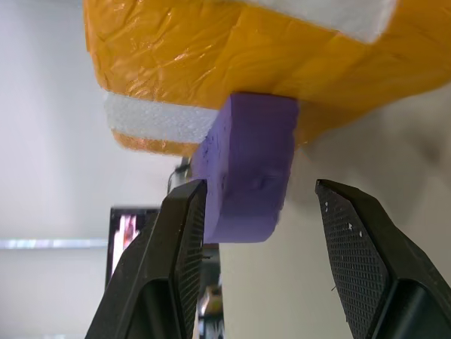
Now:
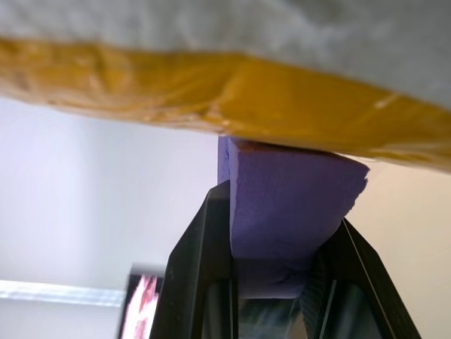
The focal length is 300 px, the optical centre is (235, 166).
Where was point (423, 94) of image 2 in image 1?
out of view
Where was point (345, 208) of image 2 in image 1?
on the gripper
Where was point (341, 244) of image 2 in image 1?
on the gripper
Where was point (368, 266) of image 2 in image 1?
on the gripper
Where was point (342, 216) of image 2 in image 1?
on the gripper
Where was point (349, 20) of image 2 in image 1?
out of view
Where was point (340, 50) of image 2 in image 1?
out of view
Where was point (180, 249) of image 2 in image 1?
on the gripper
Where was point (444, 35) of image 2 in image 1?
out of view
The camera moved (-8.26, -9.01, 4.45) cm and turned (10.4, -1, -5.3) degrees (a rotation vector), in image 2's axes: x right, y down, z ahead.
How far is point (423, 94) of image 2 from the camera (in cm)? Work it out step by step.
Match in image 1: out of view, so can't triangulate
Depth ≈ 4.7 cm
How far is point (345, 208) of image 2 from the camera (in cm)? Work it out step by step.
Match in image 1: it moves with the camera, so can't triangulate
Depth ≈ 6.1 cm
